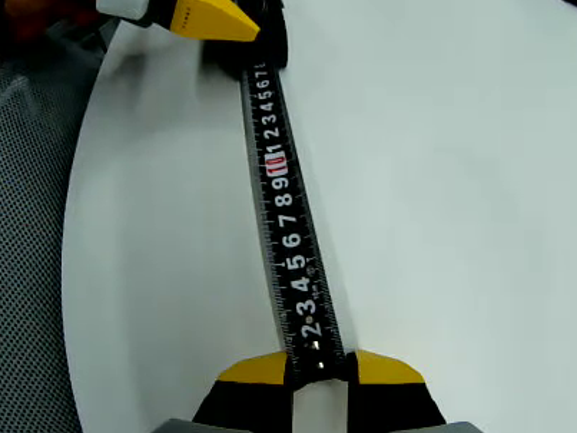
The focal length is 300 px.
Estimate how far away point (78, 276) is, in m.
0.14
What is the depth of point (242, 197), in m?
0.16
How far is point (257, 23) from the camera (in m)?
0.16
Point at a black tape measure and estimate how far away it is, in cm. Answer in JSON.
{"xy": [297, 277], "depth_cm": 11.4}
